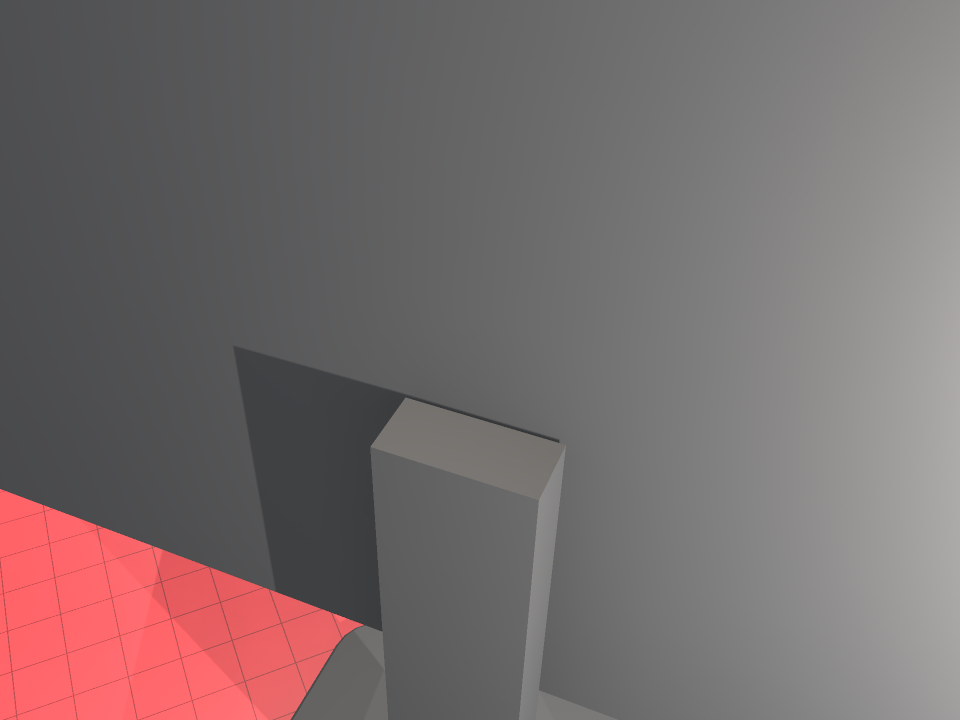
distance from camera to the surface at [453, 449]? Around 30.1 centimeters
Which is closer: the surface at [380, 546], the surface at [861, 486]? The surface at [861, 486]
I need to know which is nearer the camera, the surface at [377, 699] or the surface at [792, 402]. The surface at [792, 402]
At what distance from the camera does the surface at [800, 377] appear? Around 25.8 centimeters
